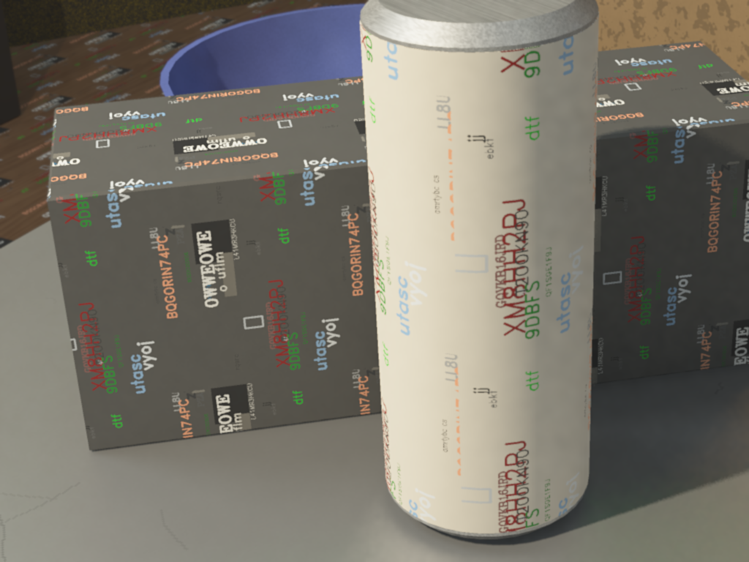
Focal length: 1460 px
From where the picture was taken, the box located at (277, 248) is about 0.391m away.
Comparing the can located at (483, 255) with the surface at (175, 72), the nearer to the camera is the can located at (483, 255).
The estimated depth of the surface at (213, 85) from the camera is 0.578m.
